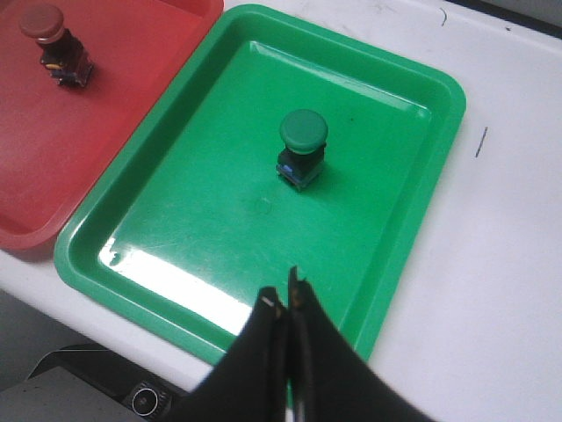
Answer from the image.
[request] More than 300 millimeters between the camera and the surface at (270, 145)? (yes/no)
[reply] yes
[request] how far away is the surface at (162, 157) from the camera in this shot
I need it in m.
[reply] roughly 0.409 meters
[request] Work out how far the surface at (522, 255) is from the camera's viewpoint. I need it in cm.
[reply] roughly 37.8 centimeters
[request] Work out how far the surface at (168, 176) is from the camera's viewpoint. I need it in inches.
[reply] roughly 15.9 inches
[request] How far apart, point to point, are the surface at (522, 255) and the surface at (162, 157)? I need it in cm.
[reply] roughly 33.5 centimeters
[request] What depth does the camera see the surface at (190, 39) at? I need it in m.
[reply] roughly 0.436 meters
